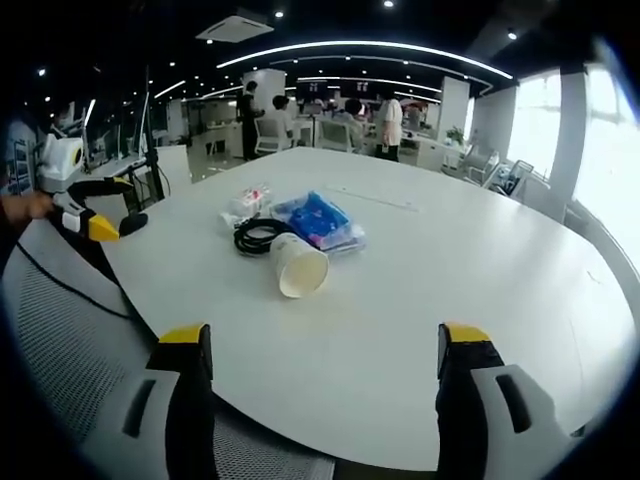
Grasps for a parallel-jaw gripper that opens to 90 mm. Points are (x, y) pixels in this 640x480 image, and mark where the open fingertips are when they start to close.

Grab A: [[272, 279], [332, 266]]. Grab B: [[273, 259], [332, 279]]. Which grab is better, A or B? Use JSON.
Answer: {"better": "A", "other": "slips"}

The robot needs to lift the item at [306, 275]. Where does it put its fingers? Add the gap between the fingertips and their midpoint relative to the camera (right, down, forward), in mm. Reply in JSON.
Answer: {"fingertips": [[268, 275], [332, 262]], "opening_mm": 88, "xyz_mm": [-29, 44, 279]}

